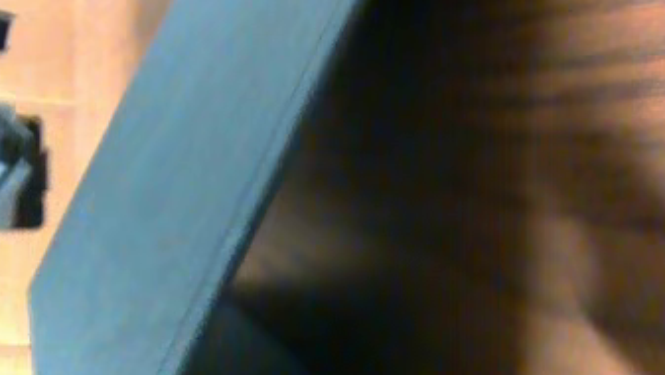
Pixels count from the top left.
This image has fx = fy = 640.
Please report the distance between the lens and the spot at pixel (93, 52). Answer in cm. 71.0
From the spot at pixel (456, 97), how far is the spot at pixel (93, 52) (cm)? 65.9
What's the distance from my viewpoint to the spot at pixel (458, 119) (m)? 0.133
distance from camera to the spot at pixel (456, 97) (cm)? 13.4
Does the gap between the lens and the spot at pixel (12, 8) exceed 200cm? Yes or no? no
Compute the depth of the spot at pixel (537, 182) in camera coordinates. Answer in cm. 11.4
